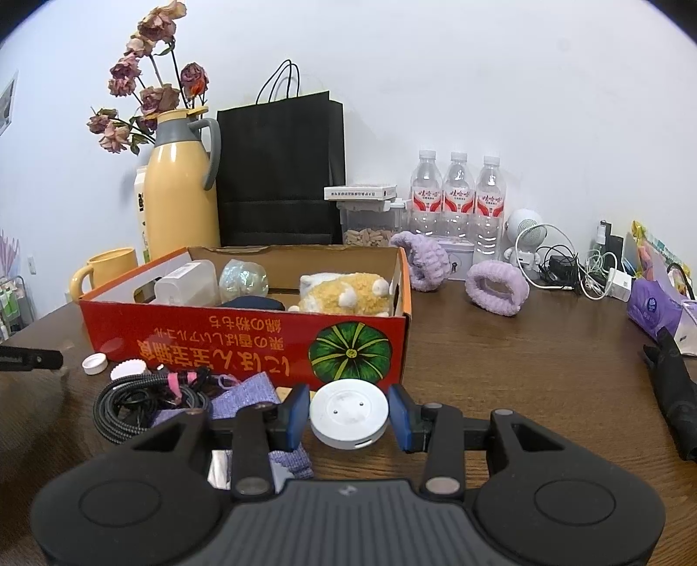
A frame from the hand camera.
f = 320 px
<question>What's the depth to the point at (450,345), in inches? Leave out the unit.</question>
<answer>12.7</answer>
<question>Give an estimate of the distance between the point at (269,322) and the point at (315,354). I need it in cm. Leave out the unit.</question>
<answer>4.0</answer>
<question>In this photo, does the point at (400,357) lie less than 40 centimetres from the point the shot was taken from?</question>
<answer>yes</answer>
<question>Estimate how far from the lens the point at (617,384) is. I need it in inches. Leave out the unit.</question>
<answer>9.4</answer>
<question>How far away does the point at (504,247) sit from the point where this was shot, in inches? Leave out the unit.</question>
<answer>23.4</answer>
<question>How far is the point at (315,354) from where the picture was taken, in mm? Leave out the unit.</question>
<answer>231</answer>
